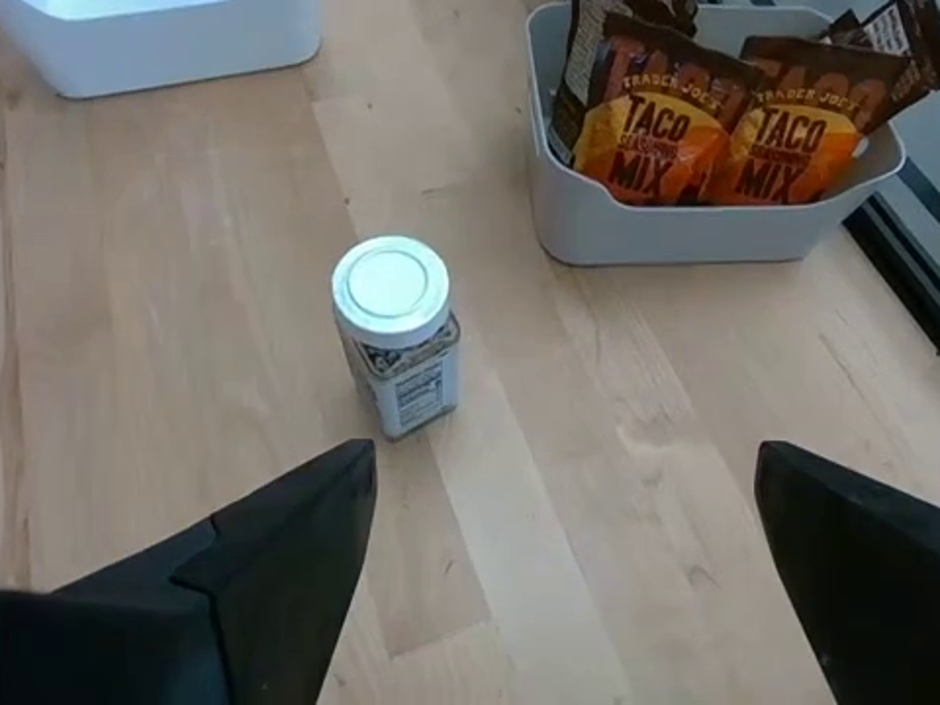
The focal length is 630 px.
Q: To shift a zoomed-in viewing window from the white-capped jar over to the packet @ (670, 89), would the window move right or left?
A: Right
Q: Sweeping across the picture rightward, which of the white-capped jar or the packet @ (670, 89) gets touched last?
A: The packet
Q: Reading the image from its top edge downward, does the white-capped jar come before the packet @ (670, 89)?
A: No
